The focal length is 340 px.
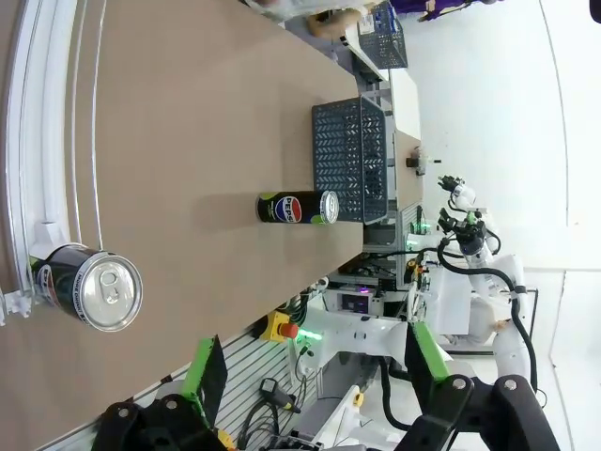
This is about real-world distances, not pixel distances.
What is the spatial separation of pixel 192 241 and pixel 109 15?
331mm

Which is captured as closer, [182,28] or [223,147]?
[182,28]

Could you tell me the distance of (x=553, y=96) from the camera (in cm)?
294.0

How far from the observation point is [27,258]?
0.816 ft

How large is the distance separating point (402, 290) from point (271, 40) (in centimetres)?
245.8

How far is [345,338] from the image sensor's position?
36.90 inches

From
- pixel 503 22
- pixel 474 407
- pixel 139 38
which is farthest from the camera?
pixel 503 22

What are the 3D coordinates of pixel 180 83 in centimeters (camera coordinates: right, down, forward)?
(-16.8, -20.7, 42.8)

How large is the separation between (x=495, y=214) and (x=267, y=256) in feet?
12.471

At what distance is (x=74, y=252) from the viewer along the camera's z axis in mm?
214

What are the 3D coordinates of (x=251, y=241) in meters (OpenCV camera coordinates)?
(-0.087, 0.018, 0.595)

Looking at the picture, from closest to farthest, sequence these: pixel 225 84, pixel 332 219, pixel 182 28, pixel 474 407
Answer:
pixel 474 407
pixel 182 28
pixel 225 84
pixel 332 219

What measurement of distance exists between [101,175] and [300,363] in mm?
845

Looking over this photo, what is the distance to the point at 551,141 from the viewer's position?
3.076 m

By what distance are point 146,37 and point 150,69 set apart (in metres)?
0.046

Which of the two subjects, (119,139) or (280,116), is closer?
(119,139)

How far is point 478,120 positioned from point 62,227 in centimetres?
414.2

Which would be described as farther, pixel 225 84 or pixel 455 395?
pixel 225 84

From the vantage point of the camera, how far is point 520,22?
9.531 feet

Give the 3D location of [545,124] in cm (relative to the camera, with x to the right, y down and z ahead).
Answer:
(279.8, -121.9, 307.2)

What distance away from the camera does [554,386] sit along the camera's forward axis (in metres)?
2.998

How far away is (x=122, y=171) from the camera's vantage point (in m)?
0.362

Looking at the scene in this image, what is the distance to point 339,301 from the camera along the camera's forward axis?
3120mm
